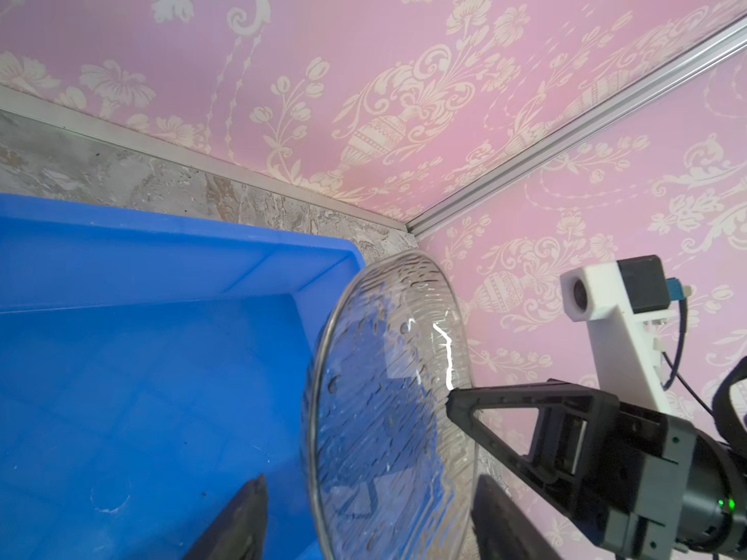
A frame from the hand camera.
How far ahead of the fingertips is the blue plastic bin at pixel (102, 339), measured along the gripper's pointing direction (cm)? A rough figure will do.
13

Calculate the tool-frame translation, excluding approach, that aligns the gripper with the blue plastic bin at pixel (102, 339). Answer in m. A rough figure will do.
left 0.18, then down 0.04

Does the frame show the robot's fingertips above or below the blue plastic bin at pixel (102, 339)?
below

